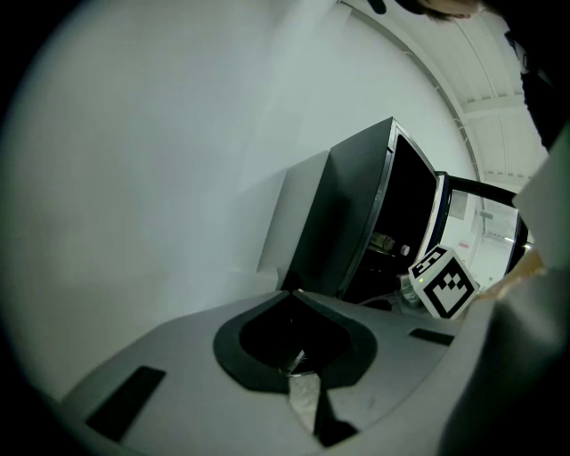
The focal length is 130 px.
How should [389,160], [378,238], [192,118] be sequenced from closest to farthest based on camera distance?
1. [389,160]
2. [192,118]
3. [378,238]

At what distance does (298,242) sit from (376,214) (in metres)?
0.410

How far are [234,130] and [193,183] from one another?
248 mm

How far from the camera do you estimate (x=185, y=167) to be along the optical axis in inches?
15.99

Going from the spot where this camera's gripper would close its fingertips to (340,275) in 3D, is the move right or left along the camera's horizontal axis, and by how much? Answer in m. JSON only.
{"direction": "right", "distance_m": 0.133}

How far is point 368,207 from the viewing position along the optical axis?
0.304 metres

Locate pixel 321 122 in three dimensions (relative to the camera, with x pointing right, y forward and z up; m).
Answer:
(0.166, 0.545, 0.507)

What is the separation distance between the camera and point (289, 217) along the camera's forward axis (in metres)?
0.628

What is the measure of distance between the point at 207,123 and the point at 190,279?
0.648 m

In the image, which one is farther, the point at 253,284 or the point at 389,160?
the point at 253,284

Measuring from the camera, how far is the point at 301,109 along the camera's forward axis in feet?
1.516

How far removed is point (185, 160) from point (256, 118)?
30.9 centimetres

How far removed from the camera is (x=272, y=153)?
0.481 metres

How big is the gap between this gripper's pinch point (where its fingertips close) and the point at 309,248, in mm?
442

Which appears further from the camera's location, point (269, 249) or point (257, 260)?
point (269, 249)

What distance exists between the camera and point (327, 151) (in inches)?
23.30

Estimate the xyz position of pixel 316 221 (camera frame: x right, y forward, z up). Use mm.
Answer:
(119, 546, 23)

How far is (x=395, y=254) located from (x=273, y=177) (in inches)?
23.07

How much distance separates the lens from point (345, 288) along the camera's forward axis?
32.6 centimetres

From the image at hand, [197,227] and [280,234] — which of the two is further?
[280,234]

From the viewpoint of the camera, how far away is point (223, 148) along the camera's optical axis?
0.425 m

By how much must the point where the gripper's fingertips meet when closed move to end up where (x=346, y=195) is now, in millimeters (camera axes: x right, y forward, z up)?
(179, 289, 153)

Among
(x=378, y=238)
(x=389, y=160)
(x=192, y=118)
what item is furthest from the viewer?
(x=378, y=238)

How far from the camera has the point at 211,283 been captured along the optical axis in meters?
0.529

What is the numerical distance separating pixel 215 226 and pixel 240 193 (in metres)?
0.161

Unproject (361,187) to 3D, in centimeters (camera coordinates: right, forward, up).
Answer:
(20.5, 34.2, 11.1)

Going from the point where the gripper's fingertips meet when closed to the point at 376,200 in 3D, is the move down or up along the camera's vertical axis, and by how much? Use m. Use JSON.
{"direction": "up", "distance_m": 0.117}
